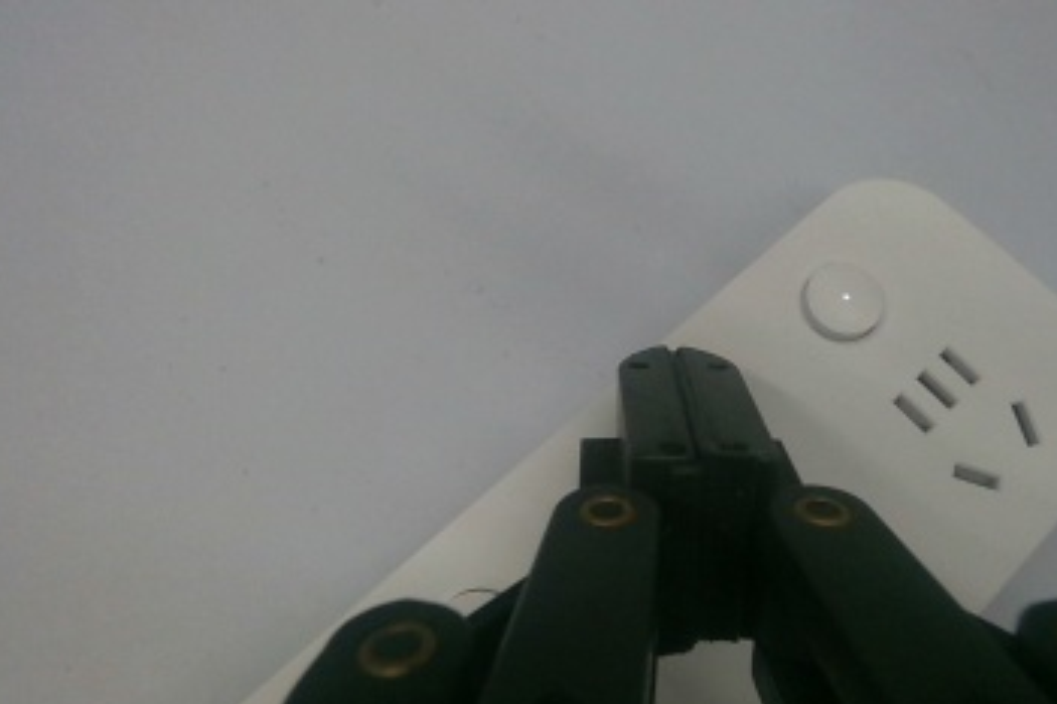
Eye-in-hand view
Prompt: 3 centimetres wide hole, the round button located at (841,300) pass or not
1) Yes 2) No
Response: 1

Prompt: Need depth of the round button located at (841,300) from the camera.
1) 25.6 centimetres 2) 11.7 centimetres
Response: 2

